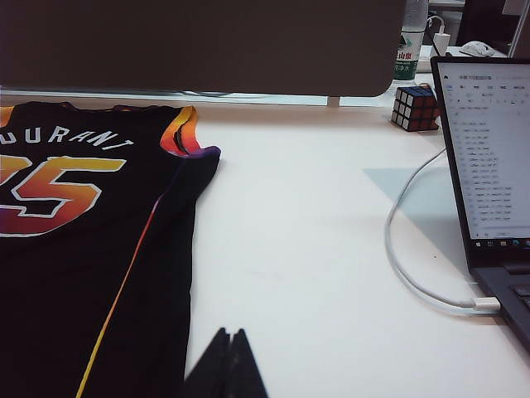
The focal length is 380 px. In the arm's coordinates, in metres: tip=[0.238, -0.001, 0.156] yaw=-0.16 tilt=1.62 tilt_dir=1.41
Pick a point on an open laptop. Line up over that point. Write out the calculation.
Open laptop: at (489, 158)
Where the gripper would land: below the image
Offset right in the image ≈ 0.200 m
Offset up in the image ≈ 0.250 m
Image right, in the arm's axes = (cos(yaw), sin(yaw)) = (cos(-0.16), sin(-0.16)) = (0.987, -0.159)
Image up, in the arm's axes = (-sin(yaw), cos(yaw)) = (0.159, 0.987)
Move = offset right × image right + offset up × image up = 0.200 × (0.987, -0.159) + 0.250 × (0.159, 0.987) = (0.237, 0.215) m
Target = tip + move = (0.238, -0.001) + (0.237, 0.215) = (0.475, 0.214) m
Distance to move = √(0.237² + 0.215²) = 0.320 m
Already lined up (within 0.02 m)? 0.320 ≥ 0.02, so no
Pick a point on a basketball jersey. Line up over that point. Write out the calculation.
Basketball jersey: at (84, 249)
Where the gripper would land: below the image
Offset right in the image ≈ -0.156 m
Offset up in the image ≈ 0.203 m
Image right, in the arm's axes = (cos(yaw), sin(yaw)) = (cos(-0.16), sin(-0.16)) = (0.987, -0.159)
Image up, in the arm's axes = (-sin(yaw), cos(yaw)) = (0.159, 0.987)
Move = offset right × image right + offset up × image up = -0.156 × (0.987, -0.159) + 0.203 × (0.159, 0.987) = (-0.122, 0.225) m
Target = tip + move = (0.238, -0.001) + (-0.122, 0.225) = (0.116, 0.224) m
Distance to move = √((-0.122)² + 0.225²) = 0.256 m
Already lined up (within 0.02 m)? 0.256 ≥ 0.02, so no
